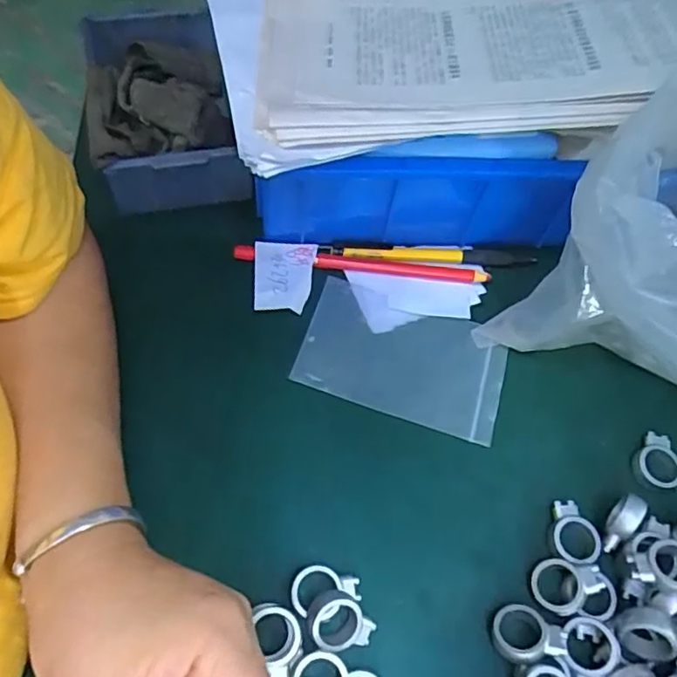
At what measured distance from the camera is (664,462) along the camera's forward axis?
33.9 centimetres

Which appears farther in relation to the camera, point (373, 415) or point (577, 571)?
point (373, 415)

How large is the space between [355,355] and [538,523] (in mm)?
140

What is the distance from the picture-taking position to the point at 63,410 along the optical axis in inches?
10.02

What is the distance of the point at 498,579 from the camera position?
309 mm

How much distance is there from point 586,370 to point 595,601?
0.456ft

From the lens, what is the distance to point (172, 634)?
0.662 feet

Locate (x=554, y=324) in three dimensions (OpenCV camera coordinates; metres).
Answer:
(0.125, -0.008, 0.341)

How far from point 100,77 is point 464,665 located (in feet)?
1.362

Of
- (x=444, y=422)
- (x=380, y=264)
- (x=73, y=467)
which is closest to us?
(x=73, y=467)

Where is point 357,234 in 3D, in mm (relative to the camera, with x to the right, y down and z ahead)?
(12, -69, 391)

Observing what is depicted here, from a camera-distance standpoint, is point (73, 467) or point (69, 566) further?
point (73, 467)

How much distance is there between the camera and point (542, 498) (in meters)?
0.327

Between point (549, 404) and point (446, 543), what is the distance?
0.106 m

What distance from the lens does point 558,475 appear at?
1.094 ft

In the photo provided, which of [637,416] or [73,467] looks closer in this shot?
[73,467]

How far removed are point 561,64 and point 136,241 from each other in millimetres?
280

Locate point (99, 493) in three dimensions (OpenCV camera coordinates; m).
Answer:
(-0.101, 0.065, 0.248)

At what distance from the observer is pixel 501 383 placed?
0.361 m

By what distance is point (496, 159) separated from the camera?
336 mm

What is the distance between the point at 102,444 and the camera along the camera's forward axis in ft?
0.852

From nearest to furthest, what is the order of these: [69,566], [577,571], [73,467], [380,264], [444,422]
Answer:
1. [69,566]
2. [73,467]
3. [577,571]
4. [444,422]
5. [380,264]

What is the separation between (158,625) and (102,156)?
26.7 centimetres
